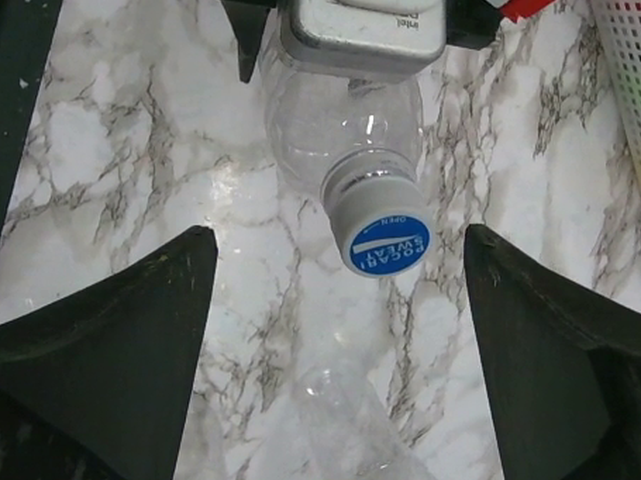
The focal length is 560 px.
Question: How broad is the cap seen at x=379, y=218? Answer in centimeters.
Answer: 2.8 centimeters

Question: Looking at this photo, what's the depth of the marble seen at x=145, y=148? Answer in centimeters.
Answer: 37.4 centimeters

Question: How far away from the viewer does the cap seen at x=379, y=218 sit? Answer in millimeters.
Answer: 156 millimeters

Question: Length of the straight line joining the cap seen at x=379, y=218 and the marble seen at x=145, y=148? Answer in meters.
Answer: 0.267 meters

